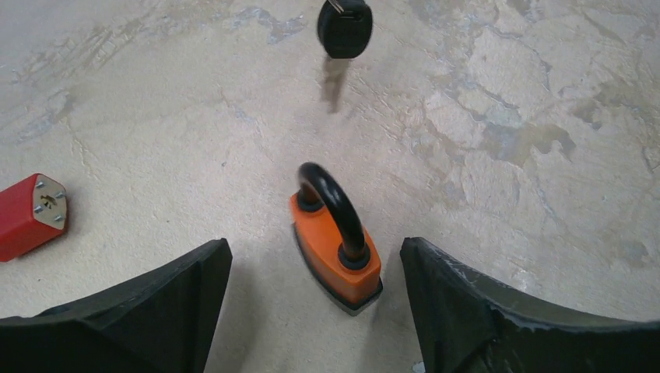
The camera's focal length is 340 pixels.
Suppose the picture is shown in a mirror. Does the red padlock located at (x=33, y=200) then appear on the left? Answer: no
Suppose a pointer is wrongly resting on the orange padlock located at (x=333, y=266) instead of the red padlock located at (x=33, y=200). To fix it, should it slide left or right in the picture? Answer: left
